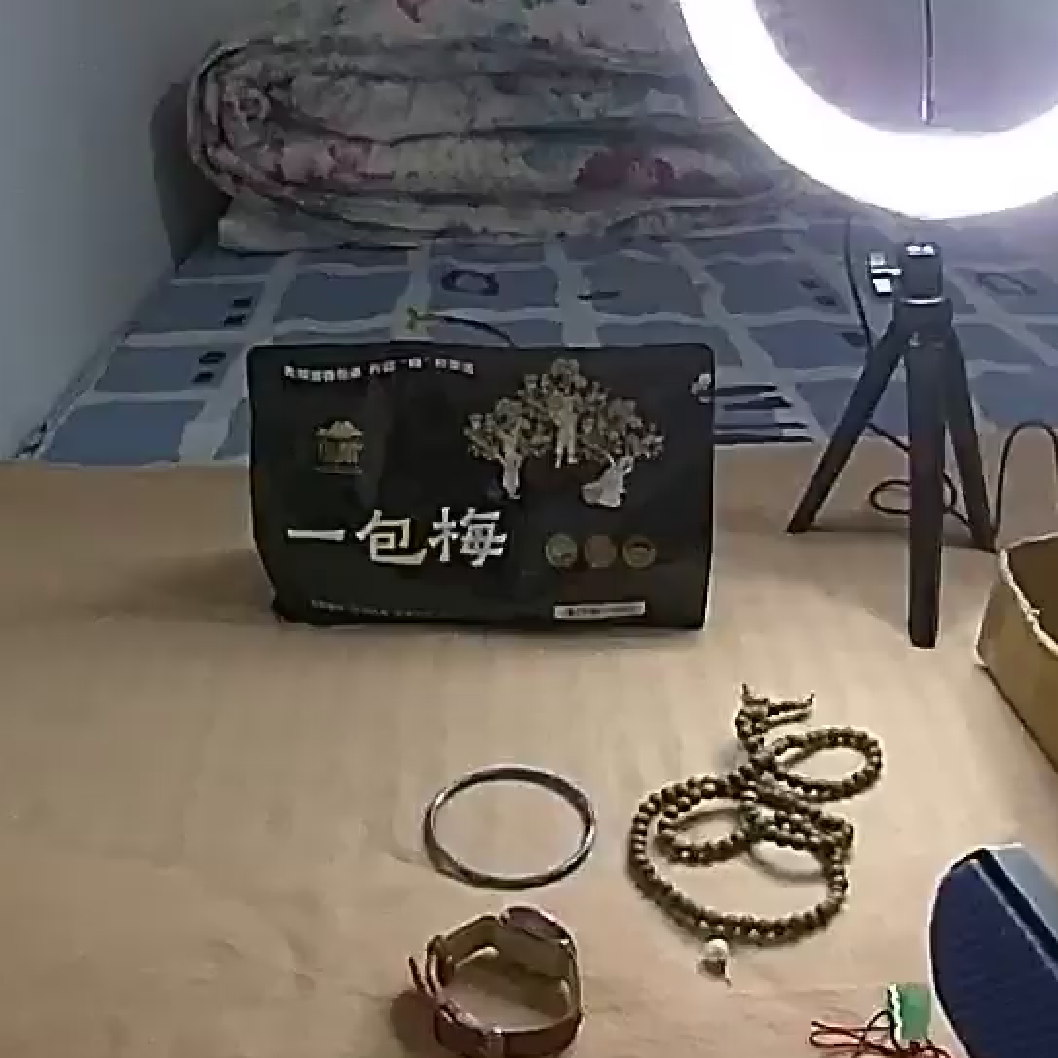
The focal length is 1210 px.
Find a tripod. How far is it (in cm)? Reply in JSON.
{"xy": [924, 334], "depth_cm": 58.9}
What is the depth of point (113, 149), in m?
1.156
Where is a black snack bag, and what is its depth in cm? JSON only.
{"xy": [415, 476], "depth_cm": 61.3}
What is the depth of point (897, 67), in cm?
53.5
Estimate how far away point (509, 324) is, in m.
1.102
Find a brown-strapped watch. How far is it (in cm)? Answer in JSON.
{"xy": [523, 942], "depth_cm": 41.8}
